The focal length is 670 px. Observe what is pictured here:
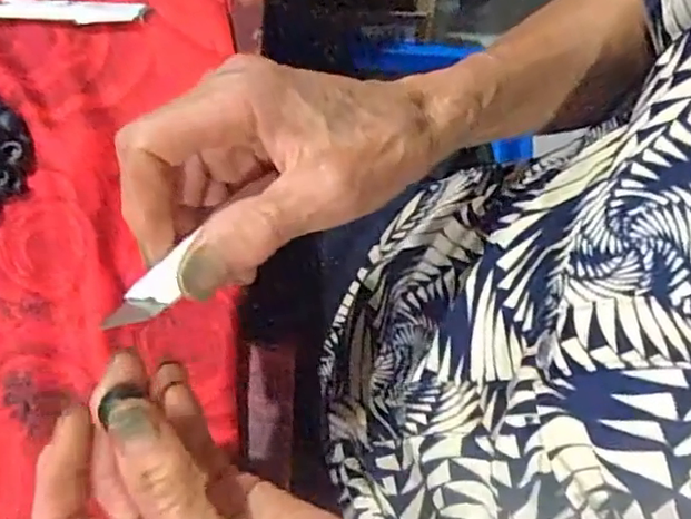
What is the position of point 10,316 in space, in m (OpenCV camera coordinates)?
(-0.153, 0.026, 0.298)

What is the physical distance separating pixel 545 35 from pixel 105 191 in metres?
0.226

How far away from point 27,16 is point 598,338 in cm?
34.6

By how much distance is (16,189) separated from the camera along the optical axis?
1.066 feet

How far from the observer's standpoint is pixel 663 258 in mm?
219

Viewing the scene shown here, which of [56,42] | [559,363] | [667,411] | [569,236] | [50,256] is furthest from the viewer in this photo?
[56,42]

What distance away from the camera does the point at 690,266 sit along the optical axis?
215 millimetres

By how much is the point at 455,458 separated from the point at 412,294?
0.285ft

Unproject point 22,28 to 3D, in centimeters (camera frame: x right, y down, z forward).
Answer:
(-18.2, -13.0, 36.7)

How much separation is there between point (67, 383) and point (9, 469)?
1.65 inches

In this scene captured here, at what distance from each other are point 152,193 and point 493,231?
0.545 ft

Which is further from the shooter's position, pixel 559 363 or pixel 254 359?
pixel 254 359

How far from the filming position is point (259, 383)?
1.034 feet

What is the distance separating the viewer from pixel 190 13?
1.233 feet

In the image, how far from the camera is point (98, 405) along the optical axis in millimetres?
215

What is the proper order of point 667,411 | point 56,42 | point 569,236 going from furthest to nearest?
point 56,42 → point 569,236 → point 667,411

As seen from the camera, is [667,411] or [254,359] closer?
[667,411]

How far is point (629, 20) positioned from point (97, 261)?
28.2 cm

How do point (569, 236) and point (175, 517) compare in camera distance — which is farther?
point (569, 236)

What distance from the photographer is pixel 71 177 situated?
1.068 feet

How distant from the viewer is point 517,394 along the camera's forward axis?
240 mm

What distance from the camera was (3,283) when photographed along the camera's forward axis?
307 mm

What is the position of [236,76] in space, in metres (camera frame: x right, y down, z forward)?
(-0.036, -0.061, 0.219)
